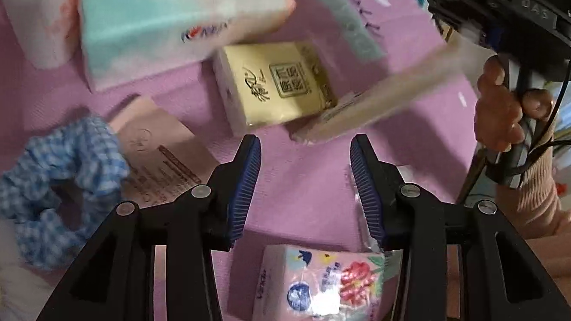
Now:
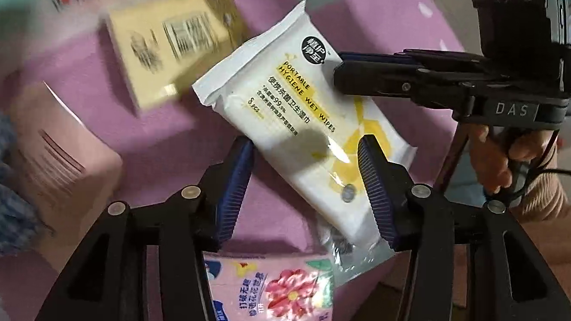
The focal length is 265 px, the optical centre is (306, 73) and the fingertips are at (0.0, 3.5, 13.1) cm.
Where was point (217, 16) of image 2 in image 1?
[308, 67]
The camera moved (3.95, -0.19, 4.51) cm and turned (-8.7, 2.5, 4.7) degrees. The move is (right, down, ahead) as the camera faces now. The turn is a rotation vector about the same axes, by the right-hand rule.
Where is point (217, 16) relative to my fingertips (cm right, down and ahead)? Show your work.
In image 1: (308, 67)
Lens distortion: small
Corrected for the turn = (308, 67) rotated by (8.7, -2.5, -4.7) degrees = (294, 27)
Disparity in x = 294 − 217 = 77 px
Pixels from centre = 294 − 306 = -12 px
Depth = (focal length × move right − pixels from centre × move ahead) ÷ disparity = (265 × 3.95 − (-12) × 4.51) ÷ 77 = (1046.75 − (-54.12)) ÷ 77 = 1100.87 ÷ 77 = 14.3 cm
Right of the camera ≈ -5.1 cm
Down from the camera ≈ -3.2 cm
From the fingertips = (right, down, depth) − fingertips = (-5.1, -3.2, 14.3) − (0.0, 3.5, 13.1) = (-5.1, -6.7, 1.2) cm
Between the fingers? no
